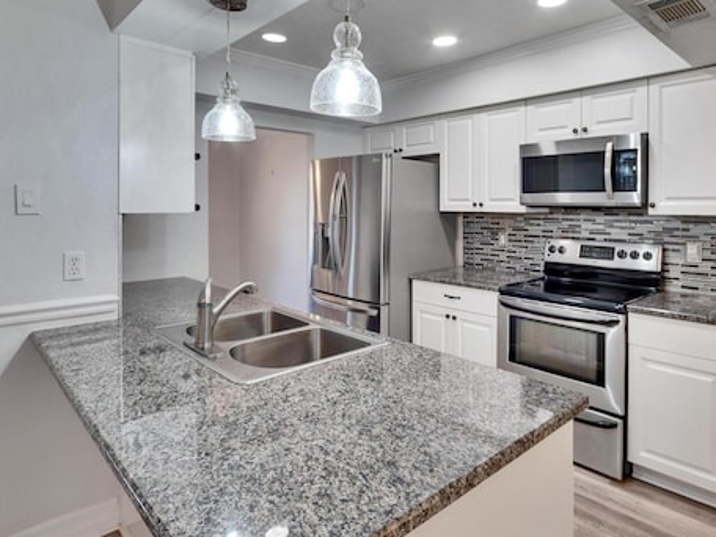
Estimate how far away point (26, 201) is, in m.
1.758
